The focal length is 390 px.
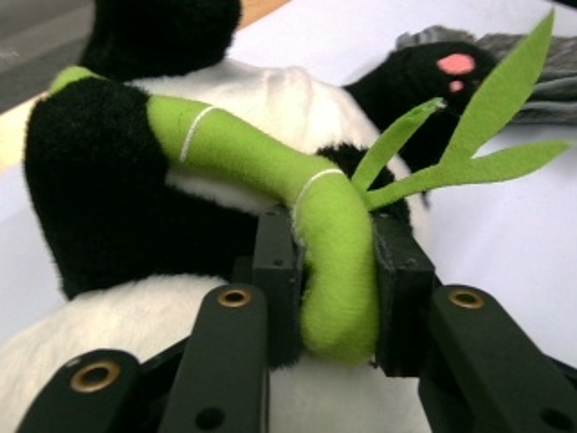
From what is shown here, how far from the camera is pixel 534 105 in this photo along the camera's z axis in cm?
26.8

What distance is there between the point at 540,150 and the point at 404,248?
34 millimetres

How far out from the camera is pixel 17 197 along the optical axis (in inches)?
8.78

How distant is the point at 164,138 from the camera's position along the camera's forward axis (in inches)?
4.94

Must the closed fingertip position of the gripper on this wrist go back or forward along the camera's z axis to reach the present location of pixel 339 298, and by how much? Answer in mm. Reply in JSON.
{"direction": "back", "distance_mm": 29}

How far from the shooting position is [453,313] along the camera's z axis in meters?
0.07

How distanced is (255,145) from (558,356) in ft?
0.60

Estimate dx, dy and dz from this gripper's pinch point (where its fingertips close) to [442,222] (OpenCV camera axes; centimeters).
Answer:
(8.1, -0.4, 11.9)

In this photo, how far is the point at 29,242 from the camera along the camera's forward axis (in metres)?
0.21

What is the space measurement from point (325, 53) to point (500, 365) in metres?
0.31

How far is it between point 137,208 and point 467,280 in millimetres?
173

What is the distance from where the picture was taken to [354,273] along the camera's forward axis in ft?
0.28

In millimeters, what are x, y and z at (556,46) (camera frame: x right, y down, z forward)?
(193, -123, 278)

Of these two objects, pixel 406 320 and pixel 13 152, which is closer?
pixel 406 320

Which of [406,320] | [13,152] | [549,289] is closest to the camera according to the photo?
[406,320]

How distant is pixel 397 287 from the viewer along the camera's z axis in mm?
76

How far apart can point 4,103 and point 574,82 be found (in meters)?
1.43

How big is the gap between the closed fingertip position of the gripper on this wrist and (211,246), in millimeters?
40

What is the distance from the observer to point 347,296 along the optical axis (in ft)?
0.28

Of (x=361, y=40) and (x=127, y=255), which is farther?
(x=361, y=40)

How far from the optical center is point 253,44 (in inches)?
12.66

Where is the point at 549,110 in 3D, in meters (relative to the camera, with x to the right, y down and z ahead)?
(0.183, -0.074, 0.271)

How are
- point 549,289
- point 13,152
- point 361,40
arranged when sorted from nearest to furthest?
point 549,289, point 13,152, point 361,40

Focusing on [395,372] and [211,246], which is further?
[211,246]

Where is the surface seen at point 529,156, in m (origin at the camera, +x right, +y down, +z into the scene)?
(0.050, -0.013, 0.081)

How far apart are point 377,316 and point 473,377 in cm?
3.2

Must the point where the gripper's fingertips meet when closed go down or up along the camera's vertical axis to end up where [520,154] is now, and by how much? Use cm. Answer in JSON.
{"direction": "up", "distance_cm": 2.1}
